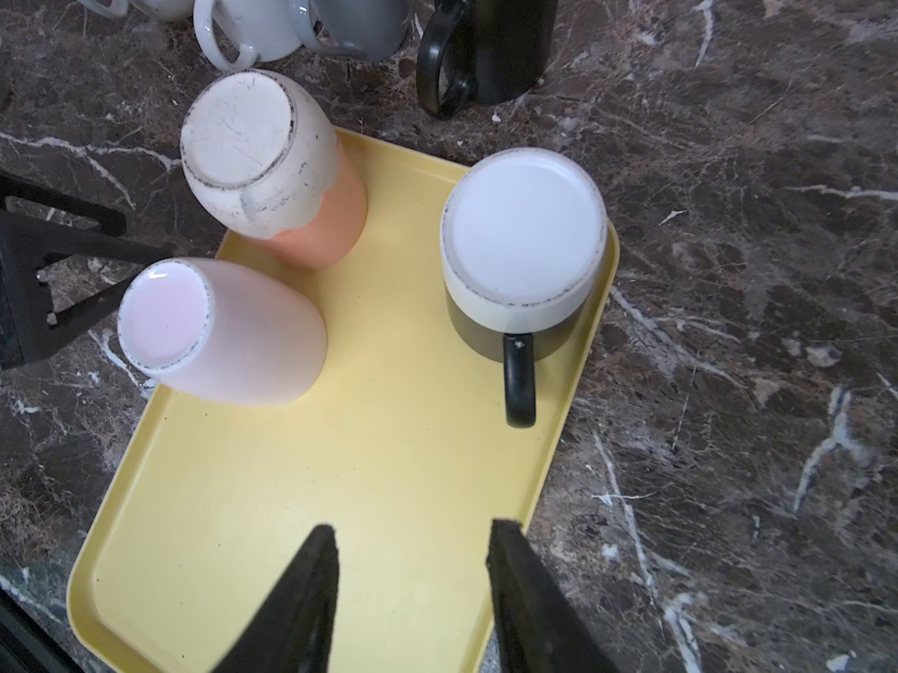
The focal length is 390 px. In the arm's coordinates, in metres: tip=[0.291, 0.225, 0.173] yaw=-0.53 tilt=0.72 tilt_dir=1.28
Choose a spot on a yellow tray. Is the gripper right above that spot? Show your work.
Yellow tray: at (393, 456)
Where the gripper would land: (461, 464)
Gap right in the picture ≈ -0.045 m
Gap up in the picture ≈ 0.004 m
Picture right, in the arm's axes = (cos(yaw), sin(yaw)) = (cos(-0.53), sin(-0.53)) = (0.863, -0.506)
Picture up, in the arm's axes = (-sin(yaw), cos(yaw)) = (0.506, 0.863)
Move = gap right * picture right + gap up * picture up = -0.045 * (0.863, -0.506) + 0.004 * (0.506, 0.863) = (-0.037, 0.026) m
New position = tip + move = (0.291, 0.225) + (-0.037, 0.026) = (0.254, 0.251) m
Distance to move = sqrt((-0.037)^2 + 0.026^2) = 0.045 m
Lined up (within 0.02 m)? 0.045 >= 0.02, so no
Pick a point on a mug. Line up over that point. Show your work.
Mug: at (490, 27)
Where the gripper would land: (461, 464)
Gap right in the picture ≈ 0.030 m
Gap up in the picture ≈ 0.238 m
Picture right, in the arm's axes = (cos(yaw), sin(yaw)) = (cos(-0.53), sin(-0.53)) = (0.863, -0.506)
Picture up, in the arm's axes = (-sin(yaw), cos(yaw)) = (0.506, 0.863)
Move = gap right * picture right + gap up * picture up = 0.030 * (0.863, -0.506) + 0.238 * (0.506, 0.863) = (0.146, 0.190) m
New position = tip + move = (0.291, 0.225) + (0.146, 0.190) = (0.437, 0.415) m
Distance to move = sqrt(0.146^2 + 0.190^2) = 0.240 m
Lined up to begin with (within 0.02 m)? 0.240 >= 0.02, so no
